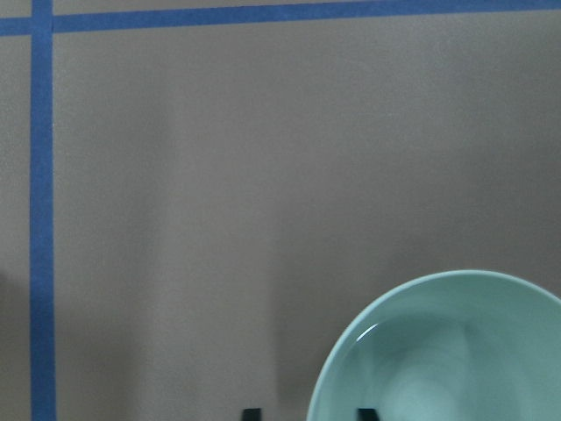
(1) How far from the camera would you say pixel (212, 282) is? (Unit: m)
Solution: Looks like 0.179m.
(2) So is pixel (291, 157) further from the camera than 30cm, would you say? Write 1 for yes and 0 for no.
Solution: 0
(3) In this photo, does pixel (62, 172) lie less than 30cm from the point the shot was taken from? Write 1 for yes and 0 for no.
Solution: 1
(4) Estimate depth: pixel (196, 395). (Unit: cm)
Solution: About 17.0cm.
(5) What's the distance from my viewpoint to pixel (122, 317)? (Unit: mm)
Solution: Depth: 173mm.
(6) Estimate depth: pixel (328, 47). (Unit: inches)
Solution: Looks like 8.1in.
